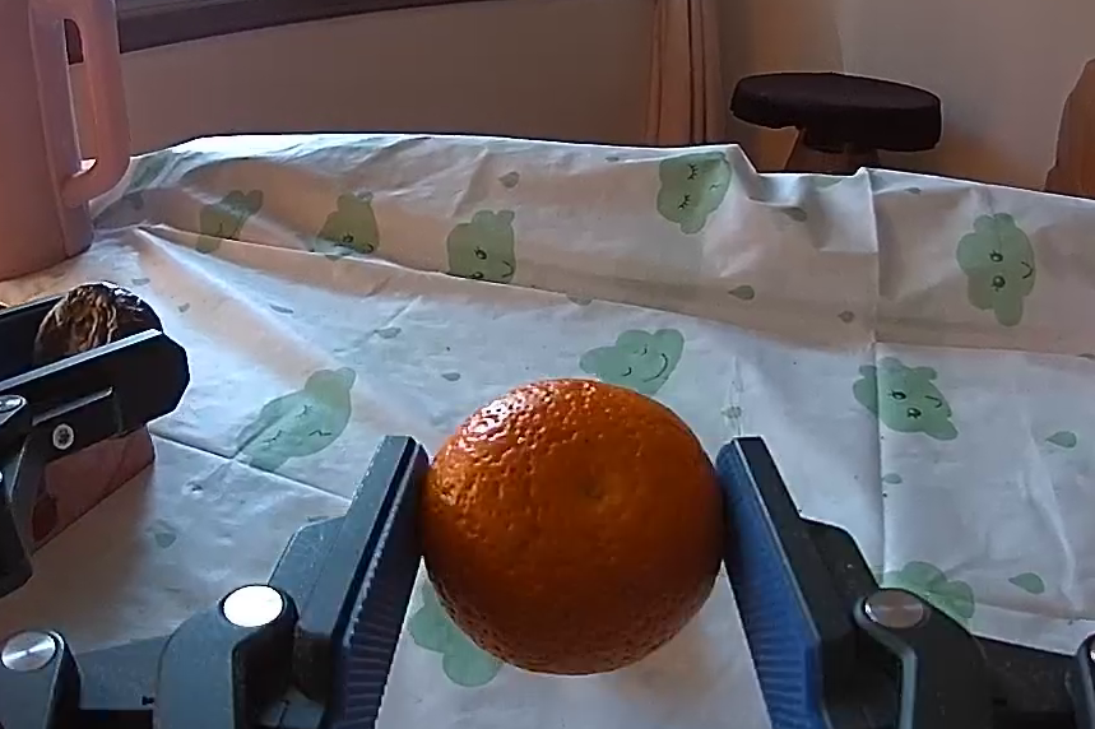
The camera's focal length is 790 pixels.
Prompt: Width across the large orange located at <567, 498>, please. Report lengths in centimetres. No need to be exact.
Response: 4 centimetres

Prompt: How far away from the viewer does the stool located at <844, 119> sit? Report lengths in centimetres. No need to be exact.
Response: 193 centimetres

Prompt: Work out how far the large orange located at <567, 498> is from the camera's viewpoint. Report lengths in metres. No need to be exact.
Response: 0.10 metres

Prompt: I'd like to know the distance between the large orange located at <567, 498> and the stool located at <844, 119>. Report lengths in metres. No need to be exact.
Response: 2.01 metres

